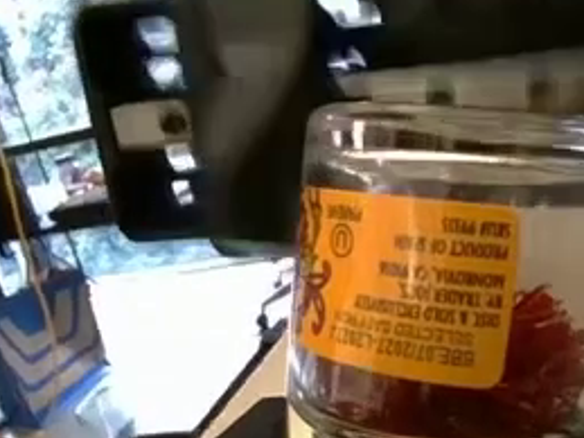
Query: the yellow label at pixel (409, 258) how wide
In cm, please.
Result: 2.4 cm, roughly.
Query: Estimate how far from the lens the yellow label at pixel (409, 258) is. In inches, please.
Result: 2.9 in or so.
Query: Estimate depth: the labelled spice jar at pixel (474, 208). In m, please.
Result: The depth is 0.072 m.
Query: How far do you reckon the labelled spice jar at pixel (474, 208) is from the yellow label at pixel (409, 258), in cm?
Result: The distance is about 0.8 cm.
